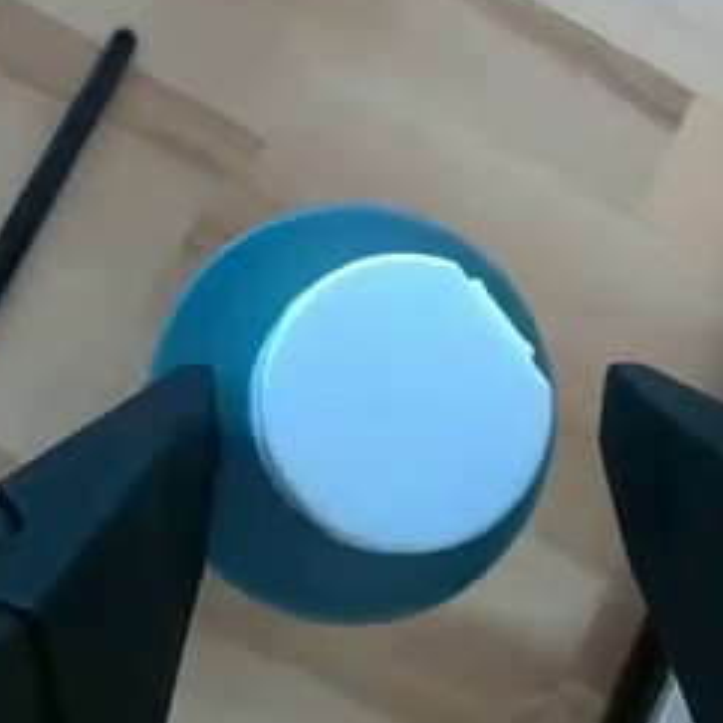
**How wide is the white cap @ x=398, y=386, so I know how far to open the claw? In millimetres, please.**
Just about 28 millimetres.

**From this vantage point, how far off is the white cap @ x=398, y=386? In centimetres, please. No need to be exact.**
It's 10 centimetres away.

